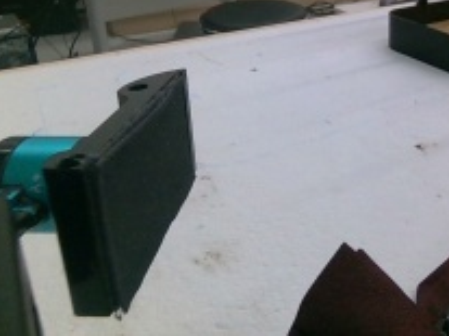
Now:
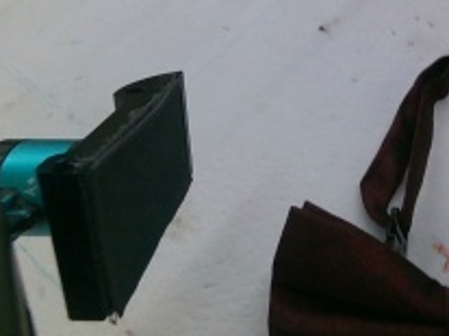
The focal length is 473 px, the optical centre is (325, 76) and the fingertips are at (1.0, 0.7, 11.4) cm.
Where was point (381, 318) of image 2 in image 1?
out of view
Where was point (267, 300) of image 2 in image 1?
out of view
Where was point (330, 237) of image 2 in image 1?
[374, 287]
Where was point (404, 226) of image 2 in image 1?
out of view
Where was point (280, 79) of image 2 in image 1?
[364, 174]
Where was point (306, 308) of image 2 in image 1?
out of view
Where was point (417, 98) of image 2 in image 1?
out of view
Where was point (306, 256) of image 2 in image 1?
[343, 299]
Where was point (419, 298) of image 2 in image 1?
out of view
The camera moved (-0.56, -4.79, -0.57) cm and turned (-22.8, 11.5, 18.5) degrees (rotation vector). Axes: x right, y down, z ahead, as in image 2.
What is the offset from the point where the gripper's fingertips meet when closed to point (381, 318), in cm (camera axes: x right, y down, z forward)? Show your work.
Same point in image 1: out of view, so can't triangulate
Estimated depth ≈ 14.6 cm
Right of the camera = (x − centre x) × depth / focal length = (381 − 325) × 14.6 / 473 = 1.7 cm
Down from the camera = (y − centre y) × depth / focal length = (318 − 76) × 14.6 / 473 = 7.5 cm
Offset = (right, down, depth) − fingertips = (1.7, 7.5, 14.6) − (1.0, 0.7, 11.4) = (0.7, 6.8, 3.2) cm
Between the fingers? no
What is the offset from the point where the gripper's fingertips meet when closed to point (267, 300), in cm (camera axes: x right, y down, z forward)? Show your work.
Same point in image 1: out of view, so can't triangulate
Estimated depth ≈ 16.9 cm
Right of the camera = (x − centre x) × depth / focal length = (267 − 325) × 16.9 / 473 = -2.1 cm
Down from the camera = (y − centre y) × depth / focal length = (300 − 76) × 16.9 / 473 = 8.0 cm
Offset = (right, down, depth) − fingertips = (-2.1, 8.0, 16.9) − (1.0, 0.7, 11.4) = (-3.1, 7.3, 5.5) cm
Between the fingers? no
